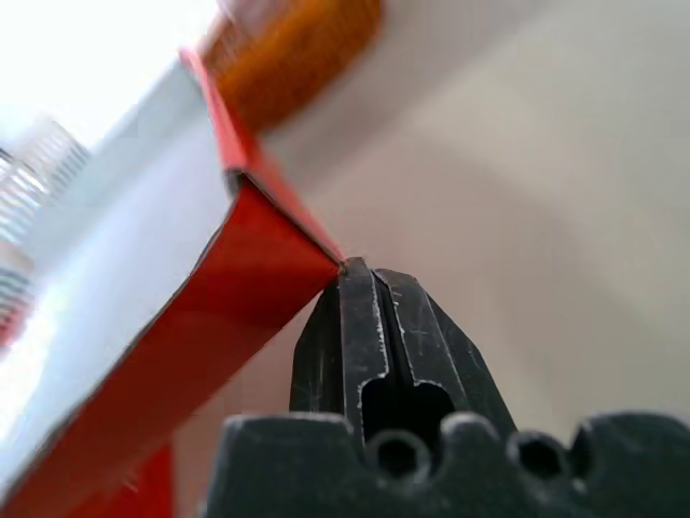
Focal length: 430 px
What's the camera depth reading for the point at 229,433, in metres? 0.049 m.
How much distance separates the camera from the point at 371,314, in metres? 0.070 m.
Estimate the camera's range to the point at 453,335. Report lengths in metres. 0.068 m.
depth from camera for the point at 74,465
Report lengths in metres. 0.085 m.
Along the camera's optical axis, how much farther is the point at 289,51 than the point at 304,486, in metres? 0.245 m.
The point at 289,51 from the point at 229,433, distance, in metres? 0.291 m.
Give me the depth of the point at 288,296. Report lengths in metres. 0.080 m.
